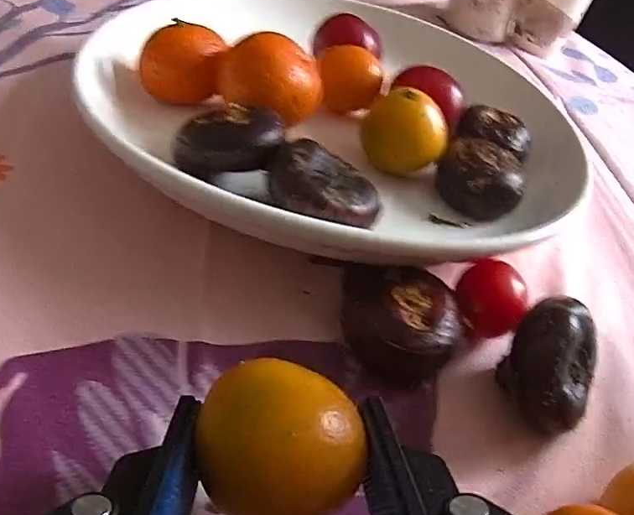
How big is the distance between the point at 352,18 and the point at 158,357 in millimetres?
213

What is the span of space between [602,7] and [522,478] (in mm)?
1495

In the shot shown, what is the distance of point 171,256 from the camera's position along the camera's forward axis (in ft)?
0.590

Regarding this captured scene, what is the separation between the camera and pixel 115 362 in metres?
0.147

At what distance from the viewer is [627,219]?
0.866 feet

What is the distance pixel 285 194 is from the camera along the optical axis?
16.4 cm

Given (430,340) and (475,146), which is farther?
(475,146)

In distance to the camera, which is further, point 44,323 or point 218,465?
point 44,323

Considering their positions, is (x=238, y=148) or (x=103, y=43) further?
(x=103, y=43)

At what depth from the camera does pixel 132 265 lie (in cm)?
17.4

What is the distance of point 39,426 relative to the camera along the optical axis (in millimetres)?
126

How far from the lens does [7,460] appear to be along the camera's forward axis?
0.380ft

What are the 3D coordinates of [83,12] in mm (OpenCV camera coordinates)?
(-176, -193, 338)

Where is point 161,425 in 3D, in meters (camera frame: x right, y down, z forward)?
(-0.044, 0.048, 0.136)

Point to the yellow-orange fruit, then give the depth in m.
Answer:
(282, 446), 0.092 m

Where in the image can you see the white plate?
(152, 153)

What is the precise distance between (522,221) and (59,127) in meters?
0.215

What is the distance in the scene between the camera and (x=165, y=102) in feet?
0.766

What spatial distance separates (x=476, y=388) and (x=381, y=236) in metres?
0.064
